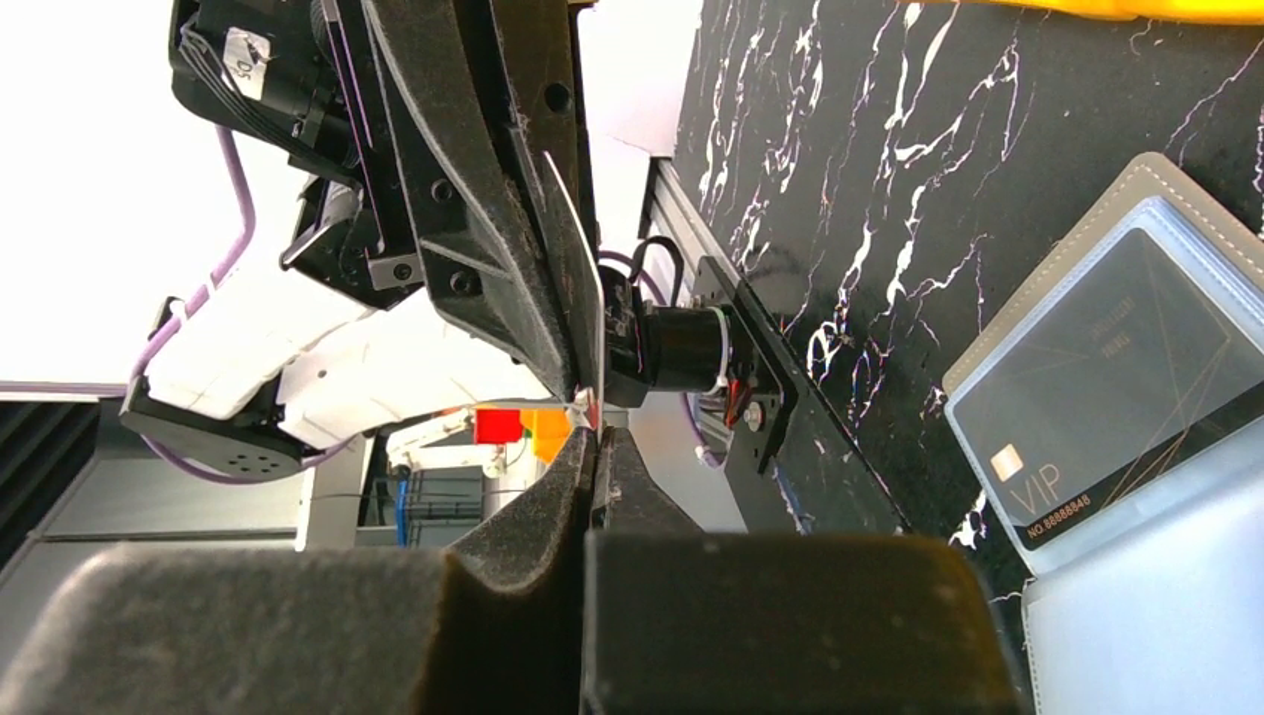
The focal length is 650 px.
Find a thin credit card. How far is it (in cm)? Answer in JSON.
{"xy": [1126, 383], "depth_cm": 16.7}
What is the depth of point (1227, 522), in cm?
14.2
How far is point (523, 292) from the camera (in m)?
0.16
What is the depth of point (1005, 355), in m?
0.21
